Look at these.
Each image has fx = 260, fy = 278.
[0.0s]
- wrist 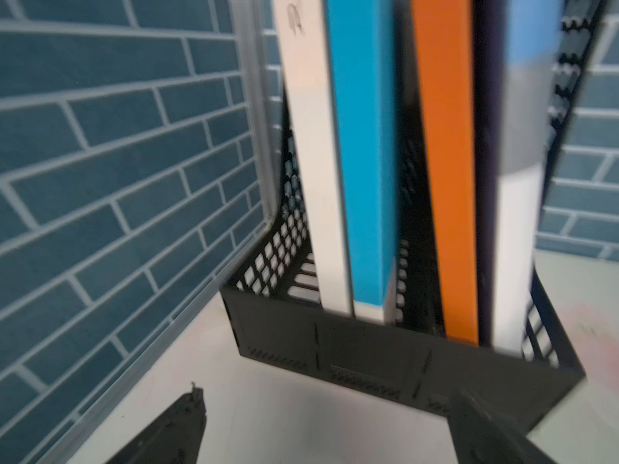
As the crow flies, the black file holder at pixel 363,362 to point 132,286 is 26.2 cm.
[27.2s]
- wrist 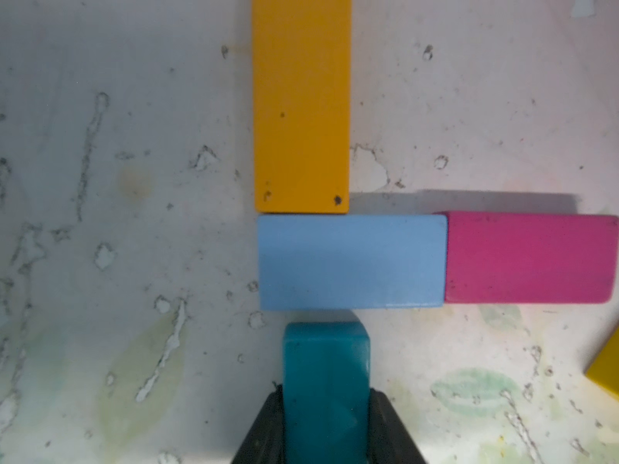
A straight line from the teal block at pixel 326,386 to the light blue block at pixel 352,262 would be 3.7 cm long.
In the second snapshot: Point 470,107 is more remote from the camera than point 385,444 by 2.6 cm.
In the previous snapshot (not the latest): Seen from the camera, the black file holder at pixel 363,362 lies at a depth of 19.7 cm.
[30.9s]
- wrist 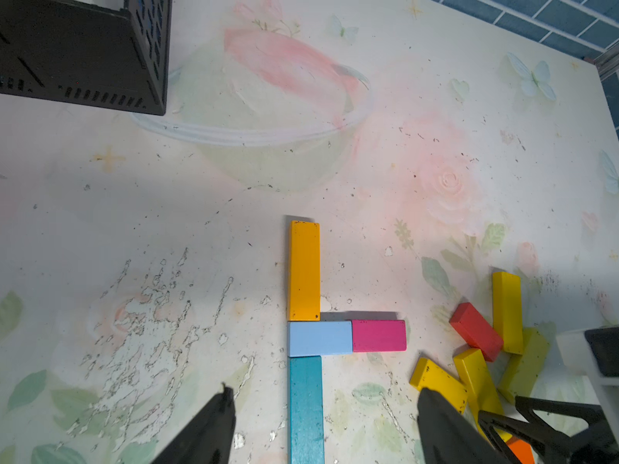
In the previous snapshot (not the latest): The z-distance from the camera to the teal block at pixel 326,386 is 7.9 cm.
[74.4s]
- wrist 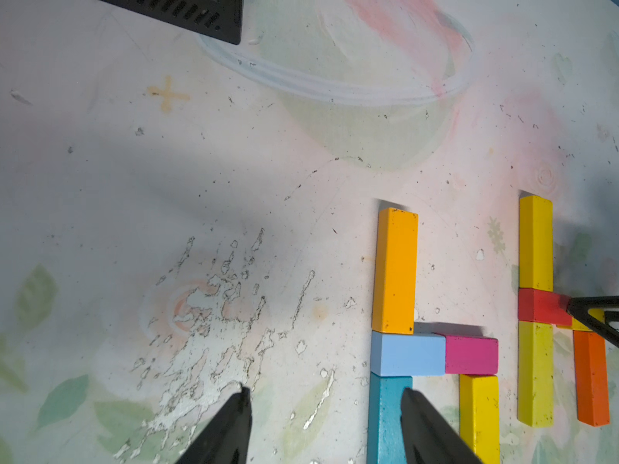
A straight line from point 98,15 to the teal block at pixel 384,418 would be 30.9 cm long.
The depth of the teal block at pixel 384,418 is 17.9 cm.
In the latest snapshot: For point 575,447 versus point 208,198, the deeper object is point 575,447.
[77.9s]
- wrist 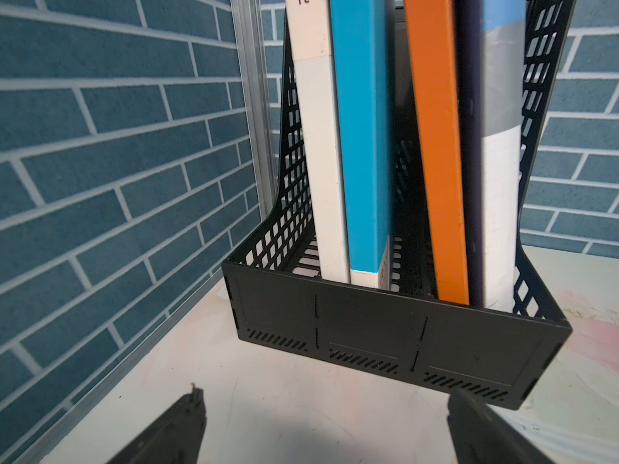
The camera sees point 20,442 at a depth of 23.2 cm.
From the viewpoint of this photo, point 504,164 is 13.3 cm away.
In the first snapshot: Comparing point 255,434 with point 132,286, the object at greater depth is point 132,286.
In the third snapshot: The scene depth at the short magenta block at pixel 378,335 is 24.7 cm.
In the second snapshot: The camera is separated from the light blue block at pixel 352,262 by 7.9 cm.
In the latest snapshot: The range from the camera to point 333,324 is 21.1 cm.
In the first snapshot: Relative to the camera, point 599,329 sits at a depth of 25.4 cm.
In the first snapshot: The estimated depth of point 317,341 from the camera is 20.4 cm.
